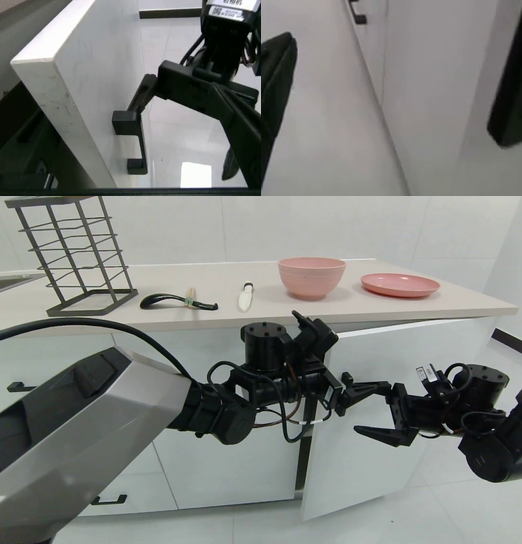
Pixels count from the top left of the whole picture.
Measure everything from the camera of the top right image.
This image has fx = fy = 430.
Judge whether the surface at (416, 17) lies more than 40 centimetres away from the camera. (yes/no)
Yes
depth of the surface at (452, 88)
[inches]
16.8 inches
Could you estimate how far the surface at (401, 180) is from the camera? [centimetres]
82.9 centimetres
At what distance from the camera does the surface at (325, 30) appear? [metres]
1.130 metres
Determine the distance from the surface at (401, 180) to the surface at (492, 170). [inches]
19.0 inches
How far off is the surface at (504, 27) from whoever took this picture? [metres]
0.300 metres
